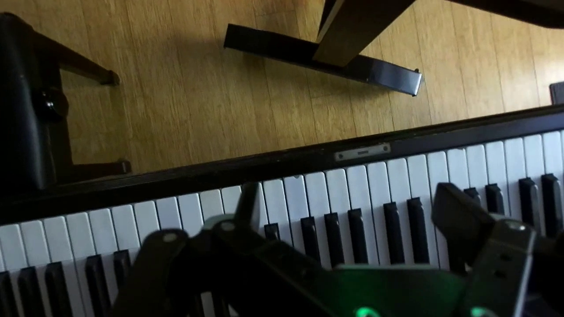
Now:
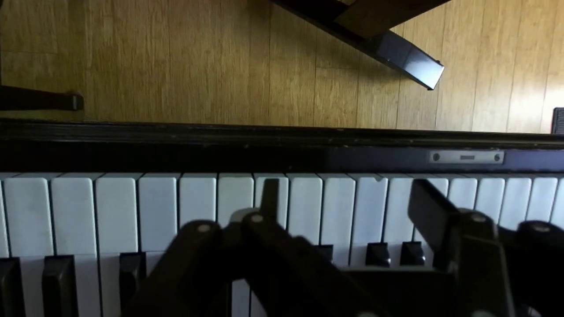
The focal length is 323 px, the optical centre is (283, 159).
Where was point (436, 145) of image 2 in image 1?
[340, 149]
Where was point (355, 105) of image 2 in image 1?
[352, 122]
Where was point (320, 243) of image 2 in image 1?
[270, 222]
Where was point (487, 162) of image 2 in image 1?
[379, 153]
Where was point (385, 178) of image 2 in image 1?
[301, 176]
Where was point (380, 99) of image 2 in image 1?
[374, 113]
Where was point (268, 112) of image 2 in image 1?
[278, 144]
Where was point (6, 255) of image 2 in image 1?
[95, 254]
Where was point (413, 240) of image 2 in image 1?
[332, 212]
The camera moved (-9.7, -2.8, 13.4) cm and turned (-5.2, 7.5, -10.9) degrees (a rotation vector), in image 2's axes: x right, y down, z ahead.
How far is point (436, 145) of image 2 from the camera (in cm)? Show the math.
Match in image 1: (340, 149)
Lens distortion: small
Corrected for the turn = (340, 149) rotated by (5.2, -7.5, 10.9) degrees = (301, 127)
Disparity in x = 301 - 436 = -135 px
Pixels from centre = 301 - 283 = 18 px
Depth = (focal length * move right - pixels from centre * move ahead) / disparity = (323 * (-9.7) - 18 * 13.4) / (-135) = (-3133.1 - 241.2) / (-135) = -3374.3 / (-135) = 25.0 cm
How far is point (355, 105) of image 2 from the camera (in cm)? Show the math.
Match in image 1: (352, 122)
Lens distortion: small
Corrected for the turn = (352, 122) rotated by (5.2, -7.5, 10.9) degrees = (318, 103)
Disparity in x = 318 - 355 = -37 px
Pixels from centre = 318 - 283 = 35 px
Depth = (focal length * move right - pixels from centre * move ahead) / disparity = (323 * (-9.7) - 35 * 13.4) / (-37) = (-3133.1 - 469) / (-37) = -3602.1 / (-37) = 97.4 cm
